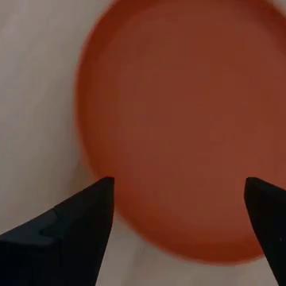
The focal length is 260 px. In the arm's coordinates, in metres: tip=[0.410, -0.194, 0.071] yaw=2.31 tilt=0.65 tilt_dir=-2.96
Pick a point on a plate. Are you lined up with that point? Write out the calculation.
Plate: pixel (206, 120)
Going straight down, the gripper lands at: (142, 192)
Offset right in the picture ≈ 0.049 m
Offset up in the picture ≈ 0.052 m
Picture right, in the arm's axes = (cos(yaw), sin(yaw)) = (cos(2.31), sin(2.31)) = (-0.674, 0.739)
Picture up, in the arm's axes = (-sin(yaw), cos(yaw)) = (-0.739, -0.674)
Move = offset right × picture right + offset up × picture up = 0.049 × (-0.674, 0.739) + 0.052 × (-0.739, -0.674) = (-0.071, 0.001) m
Target = tip + move = (0.410, -0.194) + (-0.071, 0.001) = (0.339, -0.193) m
Length of the move = √((-0.071)² + 0.001²) = 0.071 m
Lined up (within 0.02 m)? 0.071 ≥ 0.02, so no
